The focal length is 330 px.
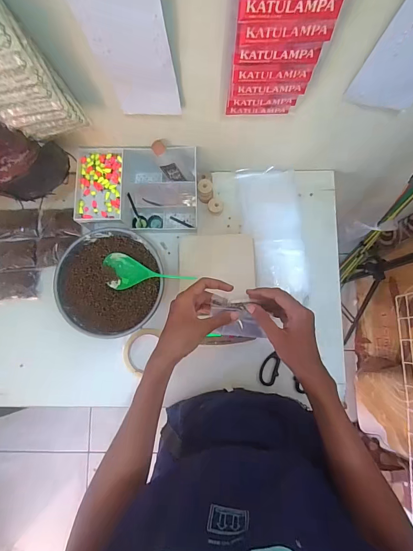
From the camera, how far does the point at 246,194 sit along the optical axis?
27.94 inches

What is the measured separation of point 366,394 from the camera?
1.151m

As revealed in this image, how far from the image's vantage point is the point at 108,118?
55.1cm

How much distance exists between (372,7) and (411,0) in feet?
0.119

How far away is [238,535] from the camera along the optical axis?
0.907 ft

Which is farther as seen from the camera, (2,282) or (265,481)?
(2,282)

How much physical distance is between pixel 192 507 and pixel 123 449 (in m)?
0.132

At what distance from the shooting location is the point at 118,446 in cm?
40.4

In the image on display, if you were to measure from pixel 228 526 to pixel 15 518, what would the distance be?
177.8 cm

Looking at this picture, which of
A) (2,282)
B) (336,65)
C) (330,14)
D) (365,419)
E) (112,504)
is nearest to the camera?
(330,14)

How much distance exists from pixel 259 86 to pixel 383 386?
96.5cm

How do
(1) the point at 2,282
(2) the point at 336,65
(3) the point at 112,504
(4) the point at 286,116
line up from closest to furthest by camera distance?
(3) the point at 112,504 < (2) the point at 336,65 < (4) the point at 286,116 < (1) the point at 2,282

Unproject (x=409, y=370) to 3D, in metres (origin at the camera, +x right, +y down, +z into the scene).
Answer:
(0.526, 0.247, 0.862)

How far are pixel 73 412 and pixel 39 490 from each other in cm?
36.8

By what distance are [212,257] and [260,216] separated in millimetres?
160

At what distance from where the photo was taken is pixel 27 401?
762 millimetres

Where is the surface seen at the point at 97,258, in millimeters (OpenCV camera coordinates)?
(-208, -33, 632)

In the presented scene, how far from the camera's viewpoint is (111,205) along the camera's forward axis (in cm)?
63.3

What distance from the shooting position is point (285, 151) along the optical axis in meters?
0.706

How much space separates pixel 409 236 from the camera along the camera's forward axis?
1001 mm

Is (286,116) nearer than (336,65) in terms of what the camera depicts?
No

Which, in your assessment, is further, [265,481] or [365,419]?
[365,419]

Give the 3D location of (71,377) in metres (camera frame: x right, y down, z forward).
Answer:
(-0.353, 0.266, 0.863)
